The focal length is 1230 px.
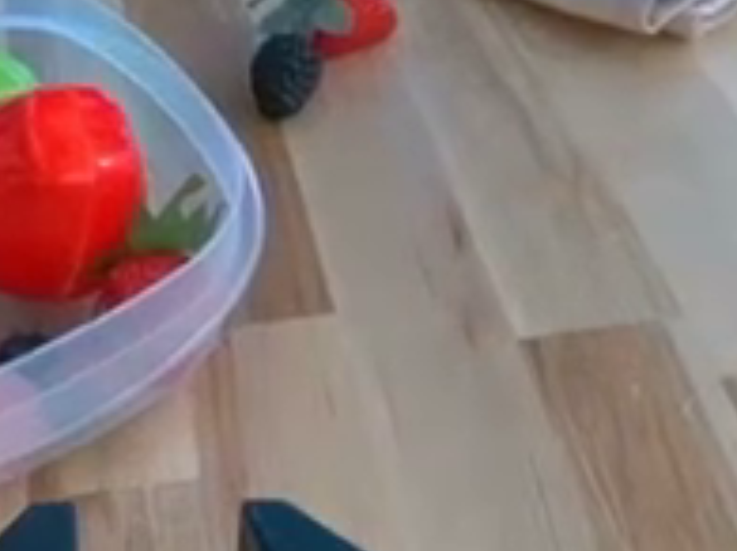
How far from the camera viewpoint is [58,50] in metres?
0.36

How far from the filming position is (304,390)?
1.051ft

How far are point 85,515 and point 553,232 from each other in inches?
6.14

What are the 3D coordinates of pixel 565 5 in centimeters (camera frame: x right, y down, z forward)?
(6.0, -8.8, 43.7)

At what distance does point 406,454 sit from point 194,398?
0.181 ft

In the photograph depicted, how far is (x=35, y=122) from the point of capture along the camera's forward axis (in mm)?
300

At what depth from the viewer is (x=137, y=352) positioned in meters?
0.27

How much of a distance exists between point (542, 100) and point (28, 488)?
0.21m

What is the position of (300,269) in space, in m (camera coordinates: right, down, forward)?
(-0.020, -0.001, 0.351)

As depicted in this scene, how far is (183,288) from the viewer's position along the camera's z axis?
27.6cm

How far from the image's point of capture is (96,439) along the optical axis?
30.5 cm

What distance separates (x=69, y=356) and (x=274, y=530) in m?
0.17

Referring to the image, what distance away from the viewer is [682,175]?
384mm

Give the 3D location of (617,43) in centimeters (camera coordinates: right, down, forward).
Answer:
(7.6, -7.4, 43.1)

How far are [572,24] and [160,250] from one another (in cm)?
18.7

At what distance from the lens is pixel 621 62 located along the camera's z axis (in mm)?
423

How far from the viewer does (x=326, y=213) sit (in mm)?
369
